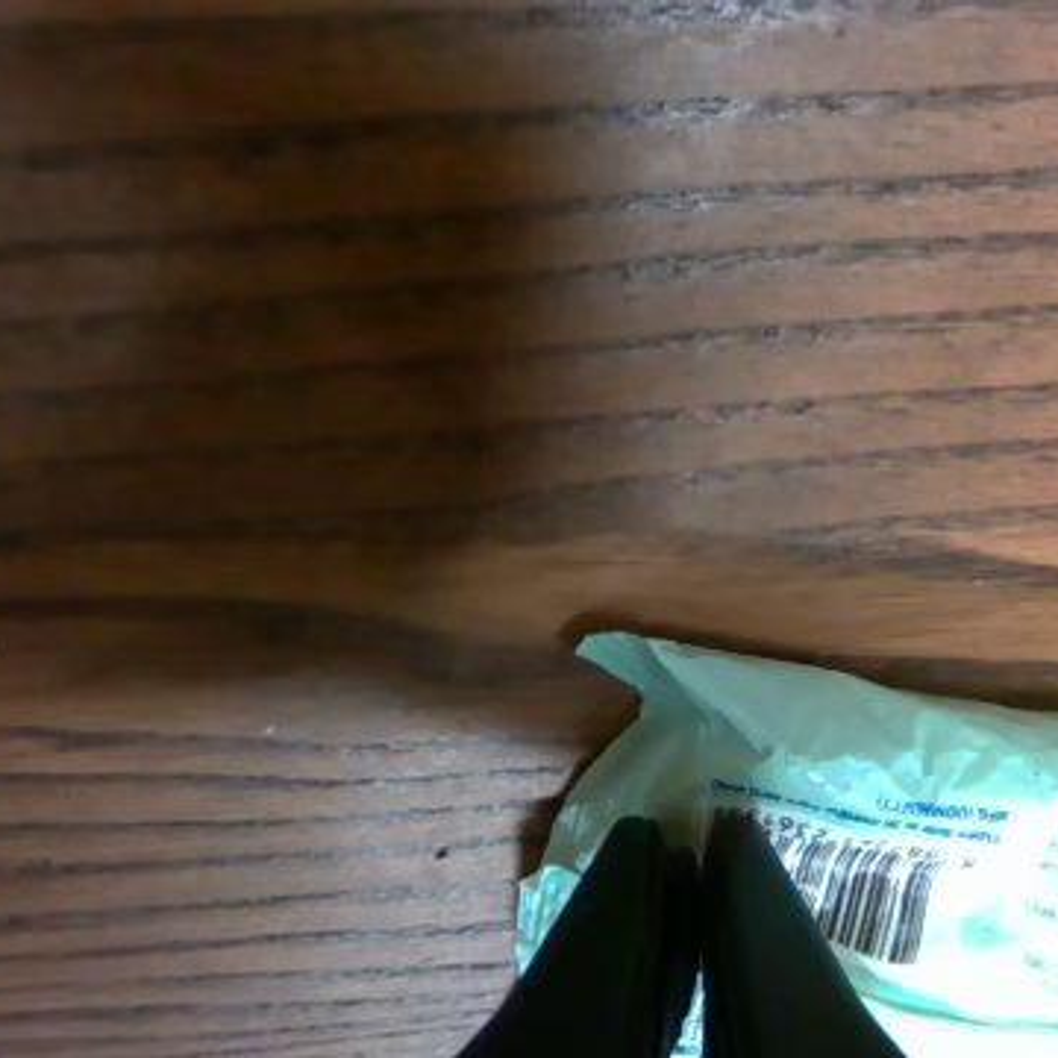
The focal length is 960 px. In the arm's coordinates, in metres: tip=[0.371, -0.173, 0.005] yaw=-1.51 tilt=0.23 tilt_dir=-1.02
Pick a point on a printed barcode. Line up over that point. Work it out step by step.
Printed barcode: pixel (868, 889)
Spot straight below the gripper: (637, 790)
Offset right in the picture ≈ 0.020 m
Offset up in the picture ≈ -0.001 m
Picture right, in the arm's axes = (cos(yaw), sin(yaw)) = (cos(-1.51), sin(-1.51)) = (0.061, -0.998)
Picture up, in the arm's axes = (-sin(yaw), cos(yaw)) = (0.998, 0.061)
Move = offset right · picture right + offset up · picture up = 0.020 · (0.061, -0.998) + (-0.001) · (0.998, 0.061) = (0.000, -0.020) m
Goal = tip + move = (0.371, -0.173) + (0.000, -0.020) = (0.371, -0.193) m
Distance to move = √(0.000² + (-0.020)²) = 0.02000 m
Lined up to begin with (within 0.02 m)? 0.02000 ≥ 0.02, so no
